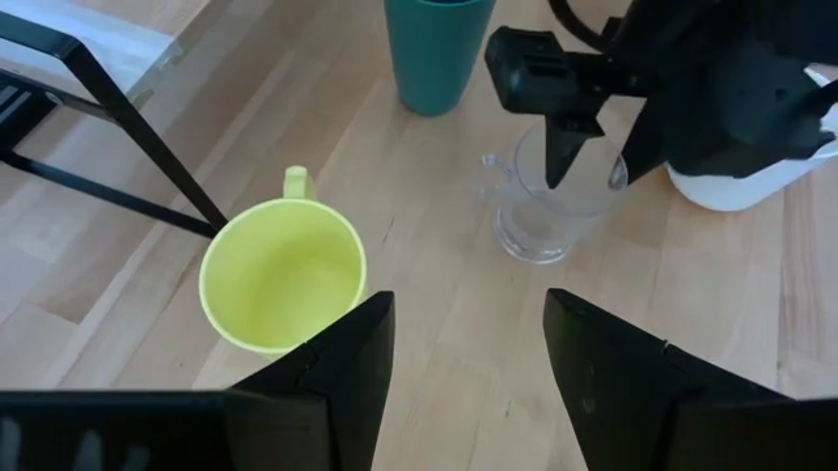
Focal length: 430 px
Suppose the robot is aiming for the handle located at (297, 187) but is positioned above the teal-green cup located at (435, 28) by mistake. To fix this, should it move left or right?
left
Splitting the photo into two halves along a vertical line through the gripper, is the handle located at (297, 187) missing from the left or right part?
right
